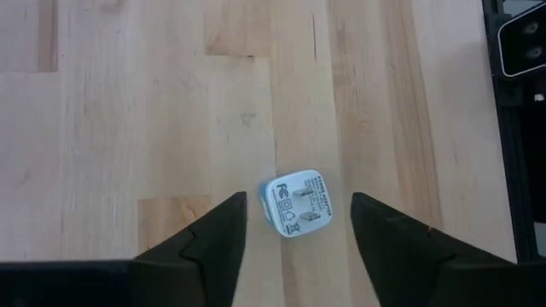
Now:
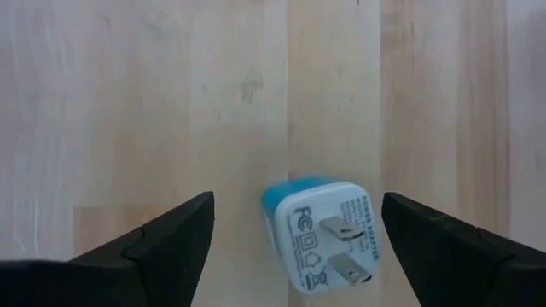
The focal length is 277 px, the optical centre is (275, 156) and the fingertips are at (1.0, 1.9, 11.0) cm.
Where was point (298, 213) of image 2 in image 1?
[279, 188]
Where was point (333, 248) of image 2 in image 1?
[302, 208]
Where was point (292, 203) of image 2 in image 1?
[274, 182]
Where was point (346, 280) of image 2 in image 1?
[311, 228]
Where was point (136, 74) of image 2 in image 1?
[175, 114]
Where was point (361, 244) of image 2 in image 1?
[319, 206]
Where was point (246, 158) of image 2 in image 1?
[247, 162]
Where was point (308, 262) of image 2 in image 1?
[287, 217]
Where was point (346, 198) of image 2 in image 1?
[308, 177]
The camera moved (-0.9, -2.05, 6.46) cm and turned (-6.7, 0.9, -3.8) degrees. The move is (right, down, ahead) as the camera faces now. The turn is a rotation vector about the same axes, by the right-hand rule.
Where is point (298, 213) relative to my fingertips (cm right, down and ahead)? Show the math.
Match in image 1: (279, 188)
Lens distortion: small
Corrected for the turn = (279, 188) rotated by (6.7, -0.9, 3.8) degrees = (274, 156)
Disparity in y = 156 - 213 = -57 px
Pixels from centre = 156 - 156 = 0 px
Depth = (focal length × move down - pixels from centre × move ahead) / disparity = (277 × (-2.05) - 0 × 6.46) / (-57) = (-567.85 - 0) / (-57) = -567.85 / (-57) = 10.0 cm
Right of the camera = (x - centre x) × depth / focal length = (298 - 275) × 10.0 / 277 = 0.8 cm
Down from the camera = (y - centre y) × depth / focal length = (213 - 156) × 10.0 / 277 = 2.1 cm
From the fingertips = (right, down, depth) - fingertips = (0.8, 2.1, 10.0) - (1.0, 1.9, 11.0) = (-0.2, 0.2, -1.0) cm
Between the fingers? yes
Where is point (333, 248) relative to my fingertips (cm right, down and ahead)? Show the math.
Match in image 1: (302, 208)
Lens distortion: small
Corrected for the turn = (302, 208) rotated by (6.7, -0.9, 3.8) degrees = (295, 177)
Disparity in y = 177 - 248 = -71 px
Pixels from centre = 177 - 156 = 21 px
Depth = (focal length × move down - pixels from centre × move ahead) / disparity = (277 × (-2.05) - 21 × 6.46) / (-71) = (-567.85 - 135.66) / (-71) = -703.51 / (-71) = 9.9 cm
Right of the camera = (x - centre x) × depth / focal length = (333 - 275) × 9.9 / 277 = 2.1 cm
Down from the camera = (y - centre y) × depth / focal length = (248 - 156) × 9.9 / 277 = 3.3 cm
From the fingertips = (right, down, depth) - fingertips = (2.1, 3.3, 9.9) - (1.0, 1.9, 11.0) = (1.1, 1.4, -1.1) cm
Between the fingers? yes
